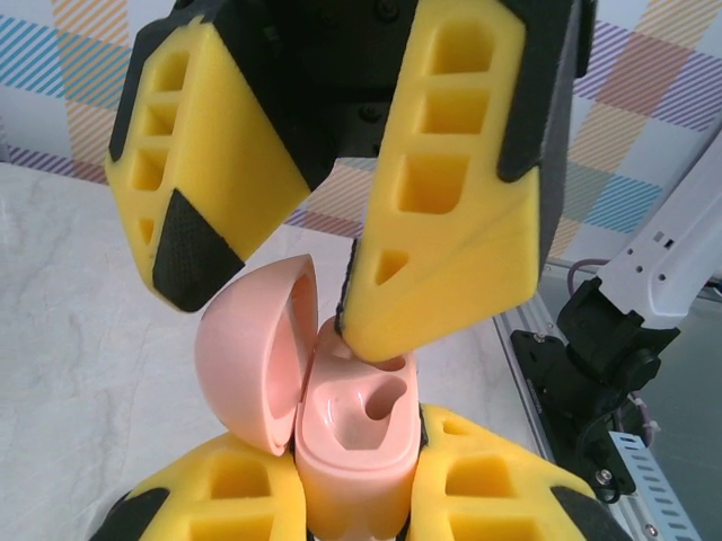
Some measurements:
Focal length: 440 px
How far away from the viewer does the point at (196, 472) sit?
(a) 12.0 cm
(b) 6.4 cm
b
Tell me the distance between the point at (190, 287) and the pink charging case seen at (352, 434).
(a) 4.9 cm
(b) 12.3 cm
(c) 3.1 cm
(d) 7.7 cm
a
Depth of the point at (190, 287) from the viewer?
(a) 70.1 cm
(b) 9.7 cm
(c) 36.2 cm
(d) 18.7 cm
b
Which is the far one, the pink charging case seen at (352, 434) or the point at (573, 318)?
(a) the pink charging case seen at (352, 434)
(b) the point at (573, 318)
b
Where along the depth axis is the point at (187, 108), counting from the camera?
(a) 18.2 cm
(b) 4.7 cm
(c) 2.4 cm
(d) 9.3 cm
d
